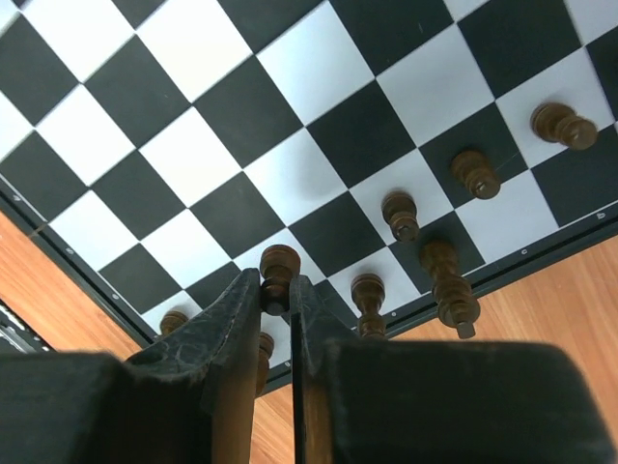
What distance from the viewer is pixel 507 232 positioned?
199 millimetres

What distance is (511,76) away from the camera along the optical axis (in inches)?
6.64

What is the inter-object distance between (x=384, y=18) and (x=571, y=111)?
81mm

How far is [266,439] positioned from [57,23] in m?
0.291

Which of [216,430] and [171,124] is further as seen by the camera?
[171,124]

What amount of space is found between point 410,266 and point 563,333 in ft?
0.373

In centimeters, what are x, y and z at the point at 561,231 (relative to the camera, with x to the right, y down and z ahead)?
(11.8, 0.0, 19.8)

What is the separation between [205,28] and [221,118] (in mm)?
37

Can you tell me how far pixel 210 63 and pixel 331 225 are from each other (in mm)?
91

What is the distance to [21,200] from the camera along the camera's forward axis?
0.209 metres

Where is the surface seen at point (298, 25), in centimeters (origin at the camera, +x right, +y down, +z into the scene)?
(-0.4, -8.2, 16.4)

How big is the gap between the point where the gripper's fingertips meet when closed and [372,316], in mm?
62

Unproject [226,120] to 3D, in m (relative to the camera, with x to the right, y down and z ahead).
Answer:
(-0.037, -0.050, 0.183)

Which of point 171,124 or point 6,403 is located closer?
point 6,403

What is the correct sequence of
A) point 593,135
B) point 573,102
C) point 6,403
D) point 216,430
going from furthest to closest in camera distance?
point 573,102, point 593,135, point 216,430, point 6,403

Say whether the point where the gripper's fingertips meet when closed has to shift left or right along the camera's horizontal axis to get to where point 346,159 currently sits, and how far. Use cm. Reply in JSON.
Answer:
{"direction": "right", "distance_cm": 2.9}

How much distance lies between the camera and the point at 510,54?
0.542ft

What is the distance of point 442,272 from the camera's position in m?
0.187

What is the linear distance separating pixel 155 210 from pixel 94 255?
4.9 centimetres

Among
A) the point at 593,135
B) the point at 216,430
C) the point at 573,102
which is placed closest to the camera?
the point at 216,430

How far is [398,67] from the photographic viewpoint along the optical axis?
6.66 inches

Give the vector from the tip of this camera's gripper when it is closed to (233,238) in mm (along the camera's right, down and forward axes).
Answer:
(-26, -14, 61)

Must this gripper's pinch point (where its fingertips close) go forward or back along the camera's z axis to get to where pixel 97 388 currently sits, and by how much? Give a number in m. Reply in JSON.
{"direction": "back", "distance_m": 0.115}

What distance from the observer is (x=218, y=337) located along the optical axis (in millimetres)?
85

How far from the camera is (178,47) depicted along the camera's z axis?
0.560 ft

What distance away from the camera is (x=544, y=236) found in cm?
19.9
